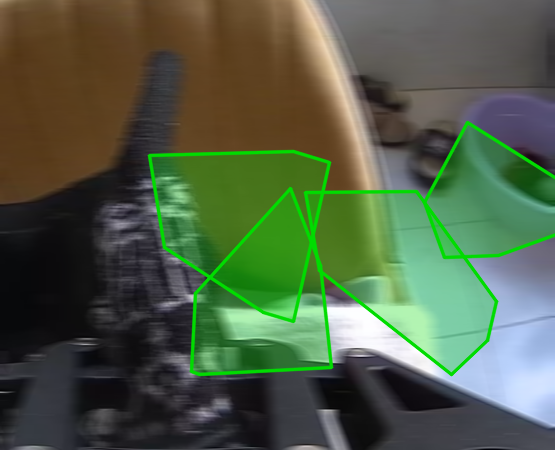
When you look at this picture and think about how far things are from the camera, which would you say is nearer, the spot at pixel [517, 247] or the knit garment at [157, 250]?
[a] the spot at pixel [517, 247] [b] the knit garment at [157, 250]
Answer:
b
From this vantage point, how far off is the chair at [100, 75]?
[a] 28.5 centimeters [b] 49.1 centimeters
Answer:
a
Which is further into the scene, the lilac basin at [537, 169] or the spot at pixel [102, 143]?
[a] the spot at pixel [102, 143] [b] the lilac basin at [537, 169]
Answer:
b
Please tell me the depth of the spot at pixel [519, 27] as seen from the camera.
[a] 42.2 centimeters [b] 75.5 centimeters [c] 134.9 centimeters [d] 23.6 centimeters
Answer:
c
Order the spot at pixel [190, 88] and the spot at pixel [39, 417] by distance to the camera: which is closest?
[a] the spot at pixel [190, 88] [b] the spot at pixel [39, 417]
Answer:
b
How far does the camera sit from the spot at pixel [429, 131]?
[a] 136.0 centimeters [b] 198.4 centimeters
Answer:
a
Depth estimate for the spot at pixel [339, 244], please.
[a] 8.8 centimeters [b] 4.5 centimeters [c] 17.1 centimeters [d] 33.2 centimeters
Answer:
d
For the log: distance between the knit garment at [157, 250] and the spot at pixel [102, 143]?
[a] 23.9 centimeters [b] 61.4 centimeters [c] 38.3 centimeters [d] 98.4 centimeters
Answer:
a
